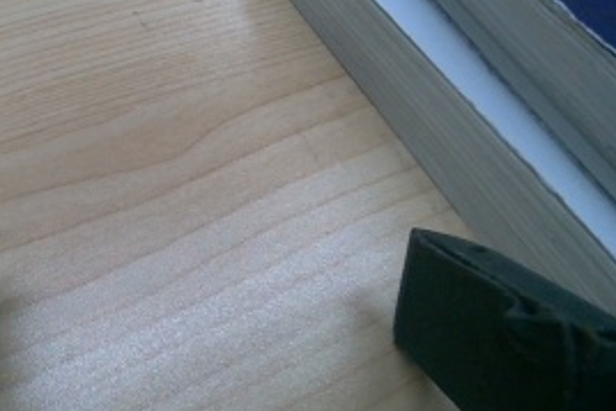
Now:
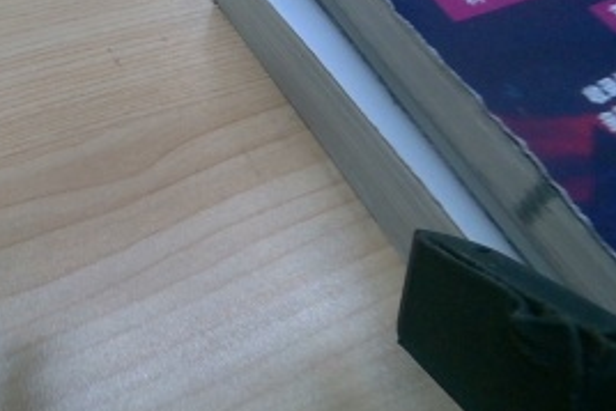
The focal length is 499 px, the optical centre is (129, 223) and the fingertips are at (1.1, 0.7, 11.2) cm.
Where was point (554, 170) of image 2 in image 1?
out of view
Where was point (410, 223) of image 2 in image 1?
[508, 217]
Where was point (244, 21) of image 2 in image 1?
out of view
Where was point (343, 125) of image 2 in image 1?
[423, 99]
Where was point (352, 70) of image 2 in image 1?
[435, 31]
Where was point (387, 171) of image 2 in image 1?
[481, 154]
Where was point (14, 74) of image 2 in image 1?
[26, 41]
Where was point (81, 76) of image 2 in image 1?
[104, 43]
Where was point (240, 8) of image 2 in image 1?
out of view
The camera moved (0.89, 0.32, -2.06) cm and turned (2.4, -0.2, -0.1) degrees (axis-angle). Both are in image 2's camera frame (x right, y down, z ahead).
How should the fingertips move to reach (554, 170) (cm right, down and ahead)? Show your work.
Same point in image 1: out of view, so can't triangulate
Depth ≈ 9.5 cm
Right of the camera = (x - centre x) · depth / focal length = (554 - 129) · 9.5 / 499 = 8.1 cm
Down from the camera = (y - centre y) · depth / focal length = (170 - 223) · 9.5 / 499 = -1.0 cm
From the fingertips = (right, down, depth) - fingertips = (8.1, -1.0, 9.5) - (1.1, 0.7, 11.2) = (7.0, -1.7, -1.7) cm
Would the fingertips close on that exact spot? no
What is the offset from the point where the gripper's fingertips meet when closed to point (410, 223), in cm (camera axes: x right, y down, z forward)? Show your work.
Same point in image 1: (508, 217)
Lens distortion: small
Corrected for the turn = (508, 217) rotated by (-2.4, 0.2, 0.1) degrees = (511, 239)
Shift in x = 511 - 410 = 101 px
Pixels from centre = 511 - 129 = 382 px
Depth = (focal length · move right - pixels from centre · move ahead) / shift = (499 · 0.89 - 382 · (-2.06)) / 101 = (444.11 - (-786.92)) / 101 = 1231.03 / 101 = 12.2 cm
Right of the camera = (x - centre x) · depth / focal length = (410 - 129) · 12.2 / 499 = 6.9 cm
Down from the camera = (y - centre y) · depth / focal length = (223 - 223) · 12.2 / 499 = 0.0 cm
From the fingertips = (right, down, depth) - fingertips = (6.9, 0.0, 12.2) - (1.1, 0.7, 11.2) = (5.8, -0.7, 1.0) cm
Would the fingertips close on that exact spot? no
